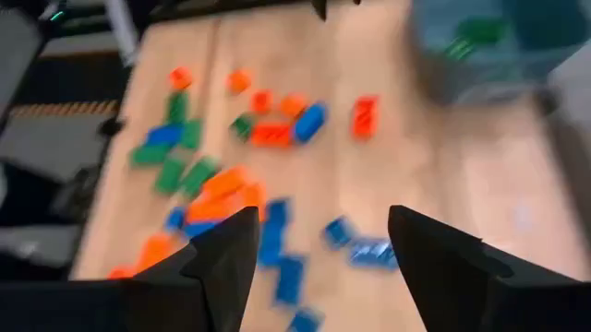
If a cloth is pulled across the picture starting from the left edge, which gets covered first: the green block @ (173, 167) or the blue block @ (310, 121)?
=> the green block
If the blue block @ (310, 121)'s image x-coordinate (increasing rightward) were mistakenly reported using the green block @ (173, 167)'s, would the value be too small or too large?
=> too small
